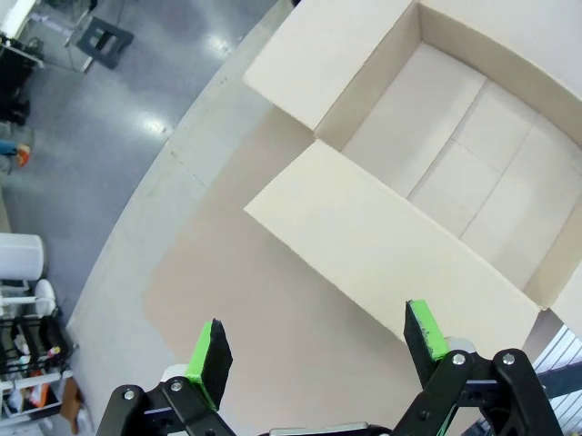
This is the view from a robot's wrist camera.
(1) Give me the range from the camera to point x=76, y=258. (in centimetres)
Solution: 202.8
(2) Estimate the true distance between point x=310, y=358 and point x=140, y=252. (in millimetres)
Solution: 1568
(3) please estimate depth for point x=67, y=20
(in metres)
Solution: 2.774
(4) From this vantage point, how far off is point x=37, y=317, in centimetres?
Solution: 196.3
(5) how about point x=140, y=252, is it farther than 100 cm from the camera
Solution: Yes
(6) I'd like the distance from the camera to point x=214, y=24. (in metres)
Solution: 1.771
